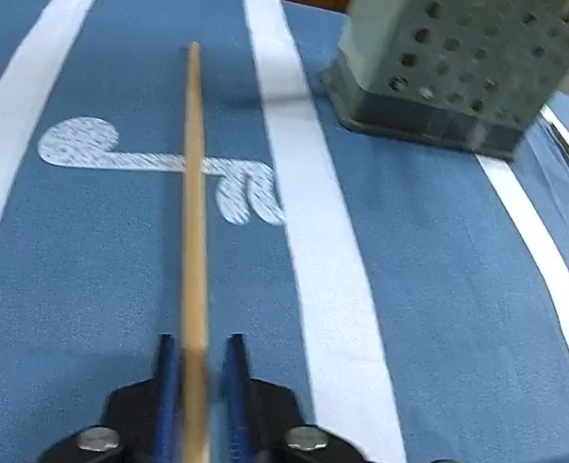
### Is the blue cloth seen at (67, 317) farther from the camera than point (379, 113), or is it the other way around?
Point (379, 113)

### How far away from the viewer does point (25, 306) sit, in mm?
123mm

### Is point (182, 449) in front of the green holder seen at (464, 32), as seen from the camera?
Yes

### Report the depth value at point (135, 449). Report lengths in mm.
74mm

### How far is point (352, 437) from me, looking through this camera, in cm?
12.9cm

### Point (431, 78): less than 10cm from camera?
No

